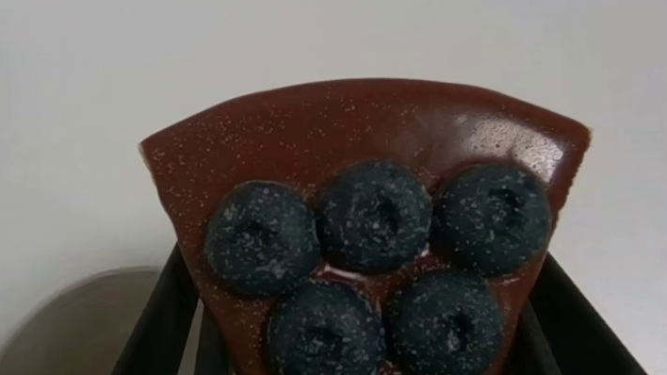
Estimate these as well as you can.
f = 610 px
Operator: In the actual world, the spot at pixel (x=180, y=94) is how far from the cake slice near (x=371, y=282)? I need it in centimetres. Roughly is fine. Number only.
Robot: 24
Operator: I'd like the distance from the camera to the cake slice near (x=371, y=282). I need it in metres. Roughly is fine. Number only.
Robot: 0.08
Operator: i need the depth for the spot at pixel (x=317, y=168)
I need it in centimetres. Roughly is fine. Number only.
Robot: 8
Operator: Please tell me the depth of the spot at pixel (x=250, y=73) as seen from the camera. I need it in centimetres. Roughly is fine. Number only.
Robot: 31
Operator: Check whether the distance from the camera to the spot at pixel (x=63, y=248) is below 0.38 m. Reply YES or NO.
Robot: YES
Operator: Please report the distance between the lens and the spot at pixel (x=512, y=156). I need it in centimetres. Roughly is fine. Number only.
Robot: 8
